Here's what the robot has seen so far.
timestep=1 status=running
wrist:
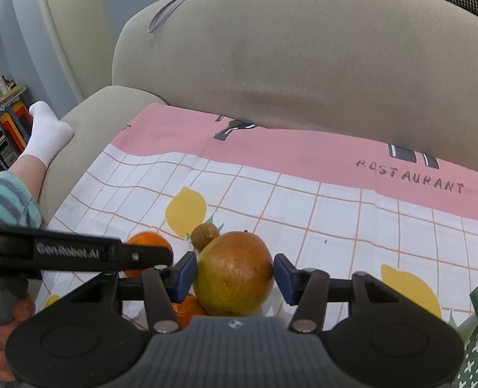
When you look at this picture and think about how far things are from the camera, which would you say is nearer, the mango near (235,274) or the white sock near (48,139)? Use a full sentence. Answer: When the mango near (235,274) and the white sock near (48,139) are compared by distance to the camera, the closer is the mango.
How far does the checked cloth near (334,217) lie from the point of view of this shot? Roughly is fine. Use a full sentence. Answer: The photo places the checked cloth near (334,217) at a depth of 221 mm.
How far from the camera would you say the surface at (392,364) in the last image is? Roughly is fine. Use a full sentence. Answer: The distance between the lens and the surface at (392,364) in the last image is 35 mm.
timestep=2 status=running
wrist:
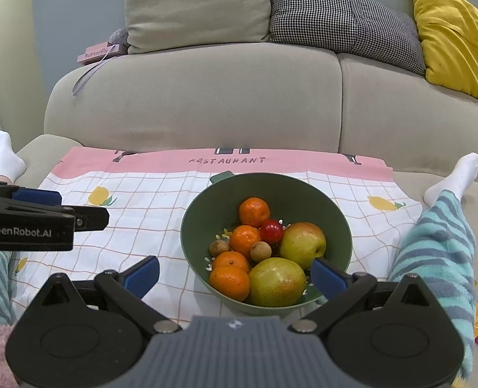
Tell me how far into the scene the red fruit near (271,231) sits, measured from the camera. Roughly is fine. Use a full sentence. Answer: In this image, the depth of the red fruit near (271,231) is roughly 293 mm.
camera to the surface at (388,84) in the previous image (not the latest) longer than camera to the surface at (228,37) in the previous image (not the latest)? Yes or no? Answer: no
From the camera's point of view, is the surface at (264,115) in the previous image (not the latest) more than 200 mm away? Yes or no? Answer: yes
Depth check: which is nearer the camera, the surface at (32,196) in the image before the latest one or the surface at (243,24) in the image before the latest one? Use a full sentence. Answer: Looking at the surface at (32,196) in the image before the latest one and the surface at (243,24) in the image before the latest one, the camera sits closer to the surface at (32,196) in the image before the latest one.
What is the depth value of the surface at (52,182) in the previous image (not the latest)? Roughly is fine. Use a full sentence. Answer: From the lens, the surface at (52,182) in the previous image (not the latest) is about 315 mm away.
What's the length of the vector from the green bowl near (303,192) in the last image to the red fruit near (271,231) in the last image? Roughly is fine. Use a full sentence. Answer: Measured in 3D, the distance from the green bowl near (303,192) in the last image to the red fruit near (271,231) in the last image is 73 mm.
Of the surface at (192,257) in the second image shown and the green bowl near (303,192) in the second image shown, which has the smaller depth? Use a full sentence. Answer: Depth-wise, of the surface at (192,257) in the second image shown and the green bowl near (303,192) in the second image shown, the nearer is the surface at (192,257) in the second image shown.
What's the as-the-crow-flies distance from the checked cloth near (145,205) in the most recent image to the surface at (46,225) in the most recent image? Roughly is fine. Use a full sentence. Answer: The distance from the checked cloth near (145,205) in the most recent image to the surface at (46,225) in the most recent image is 308 mm.
